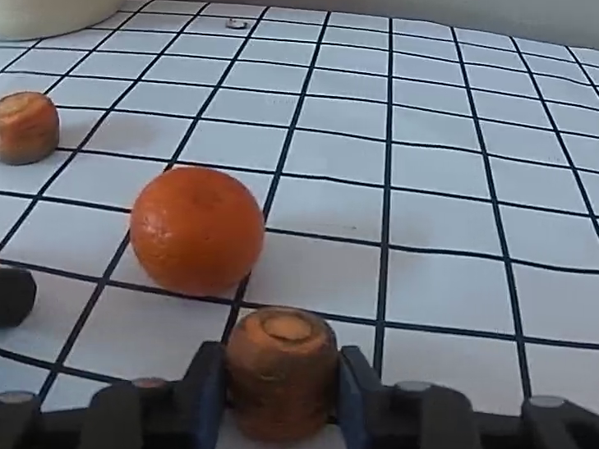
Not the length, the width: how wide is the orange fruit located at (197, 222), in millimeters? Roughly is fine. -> 43
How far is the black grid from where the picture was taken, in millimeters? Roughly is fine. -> 249
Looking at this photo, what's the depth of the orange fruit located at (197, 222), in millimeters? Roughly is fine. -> 185
